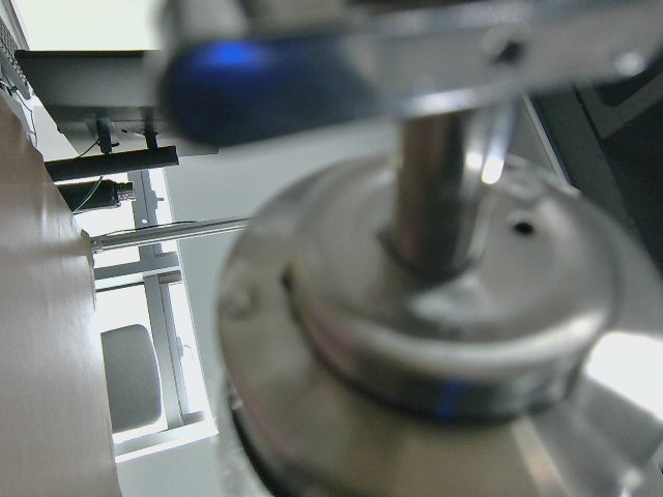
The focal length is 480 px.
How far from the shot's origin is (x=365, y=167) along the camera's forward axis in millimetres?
147

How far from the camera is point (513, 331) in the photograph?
10.9 centimetres

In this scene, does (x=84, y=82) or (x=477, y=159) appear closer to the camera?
(x=477, y=159)

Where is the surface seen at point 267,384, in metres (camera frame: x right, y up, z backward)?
(-0.015, -0.033, -0.113)

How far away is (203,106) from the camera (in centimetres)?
6.8

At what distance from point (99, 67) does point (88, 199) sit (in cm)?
42.6

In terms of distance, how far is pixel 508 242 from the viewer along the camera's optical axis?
0.127 metres

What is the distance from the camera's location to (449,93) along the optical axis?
0.254ft

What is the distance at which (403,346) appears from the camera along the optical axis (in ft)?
0.353

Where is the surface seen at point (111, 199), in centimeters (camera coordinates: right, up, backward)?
(-51.7, 11.2, -111.8)

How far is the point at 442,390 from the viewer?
0.105m

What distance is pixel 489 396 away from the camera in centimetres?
10.4

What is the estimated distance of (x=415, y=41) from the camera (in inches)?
2.83

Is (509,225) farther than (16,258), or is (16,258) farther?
(16,258)

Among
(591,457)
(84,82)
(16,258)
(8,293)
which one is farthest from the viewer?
(84,82)

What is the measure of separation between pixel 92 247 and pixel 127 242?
87 millimetres

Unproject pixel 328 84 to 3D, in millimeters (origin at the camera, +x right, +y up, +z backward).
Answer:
(-1, 24, -71)

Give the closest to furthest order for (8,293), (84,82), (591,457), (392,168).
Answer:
(591,457), (392,168), (8,293), (84,82)

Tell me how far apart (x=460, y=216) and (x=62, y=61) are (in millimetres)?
768

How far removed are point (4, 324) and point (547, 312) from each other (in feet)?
1.991

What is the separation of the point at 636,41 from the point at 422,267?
6.3 cm

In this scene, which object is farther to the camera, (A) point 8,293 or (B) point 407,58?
(A) point 8,293
